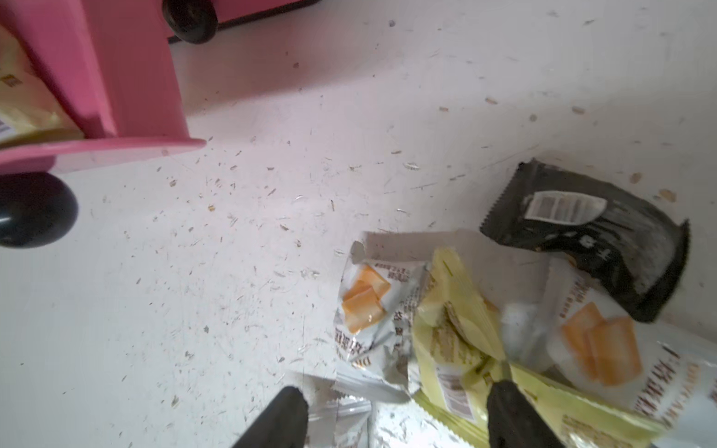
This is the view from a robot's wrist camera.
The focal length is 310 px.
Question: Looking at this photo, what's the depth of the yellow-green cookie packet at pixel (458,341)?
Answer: The camera is 5.5 inches from the yellow-green cookie packet at pixel (458,341).

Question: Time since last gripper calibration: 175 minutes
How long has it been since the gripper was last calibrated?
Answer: It's been 175 minutes since the last gripper calibration.

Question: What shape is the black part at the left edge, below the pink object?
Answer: It's a rounded, smooth oval.

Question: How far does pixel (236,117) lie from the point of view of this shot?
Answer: I'd estimate 9.7 inches.

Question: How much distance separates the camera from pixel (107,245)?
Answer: Roughly 11.4 inches.

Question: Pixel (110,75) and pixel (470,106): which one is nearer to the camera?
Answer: Pixel (110,75) is nearer the lens.

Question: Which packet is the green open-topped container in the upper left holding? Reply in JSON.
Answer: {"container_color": "pink", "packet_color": "yellowish", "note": "the container is pink, not green"}

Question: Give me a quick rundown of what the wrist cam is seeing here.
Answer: Several small wrapped packets lie on a white surface that's scattered with crumbs or specks. A pink object with rounded black parts sits in the upper left, with a yellowish packet in it. Two dark gripper tips poke in at the bottom edge.

